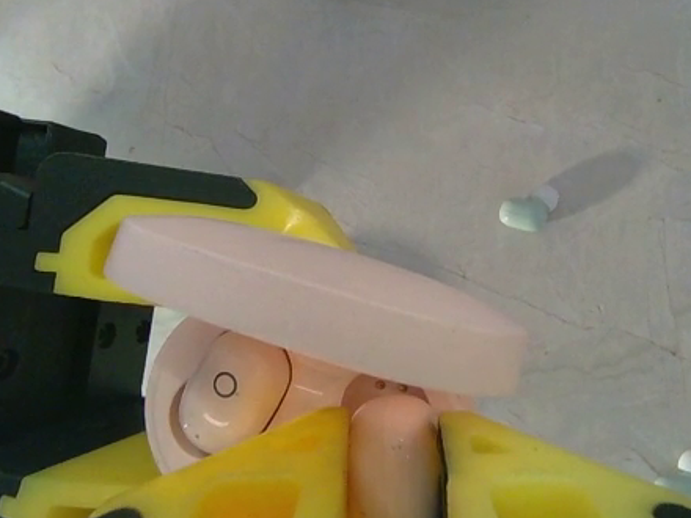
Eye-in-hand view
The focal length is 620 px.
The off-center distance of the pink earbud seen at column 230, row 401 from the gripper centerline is 1 in to the left.
